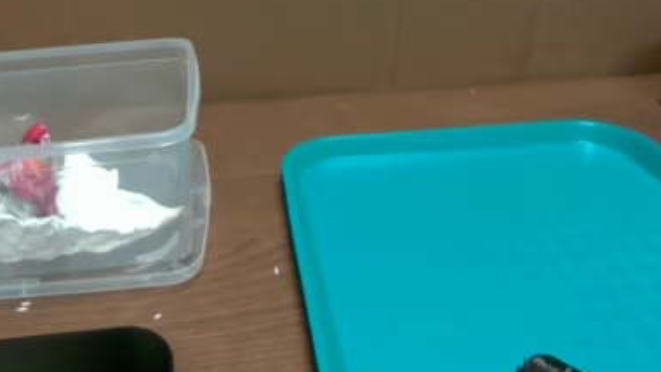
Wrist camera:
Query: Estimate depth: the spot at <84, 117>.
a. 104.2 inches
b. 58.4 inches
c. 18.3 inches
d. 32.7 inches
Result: c.
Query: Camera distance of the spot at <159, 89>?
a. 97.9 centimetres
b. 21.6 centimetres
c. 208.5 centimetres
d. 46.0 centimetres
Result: d.
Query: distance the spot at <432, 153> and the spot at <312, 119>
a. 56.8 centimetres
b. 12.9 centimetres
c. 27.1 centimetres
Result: b.
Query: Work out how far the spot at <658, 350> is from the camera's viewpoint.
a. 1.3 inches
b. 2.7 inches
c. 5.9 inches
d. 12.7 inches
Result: d.
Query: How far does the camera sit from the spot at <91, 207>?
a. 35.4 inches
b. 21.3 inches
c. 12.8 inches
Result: c.
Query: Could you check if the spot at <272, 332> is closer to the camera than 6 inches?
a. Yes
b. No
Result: b.
